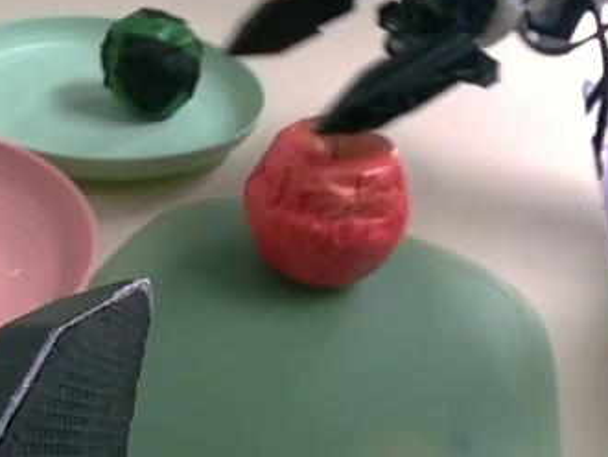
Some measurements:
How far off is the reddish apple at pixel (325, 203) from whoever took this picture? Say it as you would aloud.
three hundred four millimetres

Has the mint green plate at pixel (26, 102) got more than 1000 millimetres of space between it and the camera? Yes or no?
no

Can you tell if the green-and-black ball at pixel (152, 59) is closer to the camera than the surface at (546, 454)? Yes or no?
no

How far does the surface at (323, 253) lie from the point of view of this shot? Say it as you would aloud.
three hundred thirteen millimetres

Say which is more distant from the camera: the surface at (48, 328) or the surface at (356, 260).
the surface at (356, 260)

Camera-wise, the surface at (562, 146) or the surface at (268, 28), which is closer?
the surface at (268, 28)

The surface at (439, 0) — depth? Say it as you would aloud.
three hundred six millimetres

